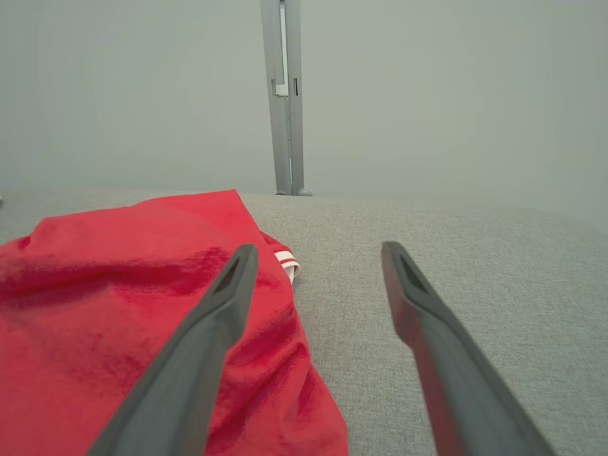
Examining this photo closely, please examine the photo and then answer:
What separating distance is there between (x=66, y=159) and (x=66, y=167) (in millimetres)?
25

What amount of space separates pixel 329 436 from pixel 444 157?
615 millimetres

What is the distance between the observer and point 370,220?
386 millimetres

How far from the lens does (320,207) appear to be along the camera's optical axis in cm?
41.6

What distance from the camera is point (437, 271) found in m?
0.302

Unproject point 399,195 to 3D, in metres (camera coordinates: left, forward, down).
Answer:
(-0.219, 0.714, -0.075)

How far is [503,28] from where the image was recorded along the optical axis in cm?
50.6

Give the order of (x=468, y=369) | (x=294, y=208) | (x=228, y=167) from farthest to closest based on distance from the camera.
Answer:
(x=228, y=167) → (x=294, y=208) → (x=468, y=369)

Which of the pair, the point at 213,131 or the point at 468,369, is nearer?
the point at 468,369

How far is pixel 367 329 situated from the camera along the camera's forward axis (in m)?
0.243

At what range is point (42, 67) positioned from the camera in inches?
27.02

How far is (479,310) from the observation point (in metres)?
0.259

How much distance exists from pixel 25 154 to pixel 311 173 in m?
0.783

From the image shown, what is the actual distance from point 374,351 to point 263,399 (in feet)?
0.316

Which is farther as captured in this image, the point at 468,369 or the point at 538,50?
the point at 538,50

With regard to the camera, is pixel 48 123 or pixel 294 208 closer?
pixel 294 208

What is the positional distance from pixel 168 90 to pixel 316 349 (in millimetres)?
653

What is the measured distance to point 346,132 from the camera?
0.665 m

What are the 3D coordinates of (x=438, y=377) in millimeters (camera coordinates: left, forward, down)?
(-29, 66, 32)

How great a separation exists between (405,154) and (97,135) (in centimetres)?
72.4

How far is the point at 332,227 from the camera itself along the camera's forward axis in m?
0.372

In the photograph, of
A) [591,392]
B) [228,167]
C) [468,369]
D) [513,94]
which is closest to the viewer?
[468,369]

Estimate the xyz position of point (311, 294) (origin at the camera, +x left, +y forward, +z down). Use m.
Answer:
(-0.007, 0.274, 0.059)
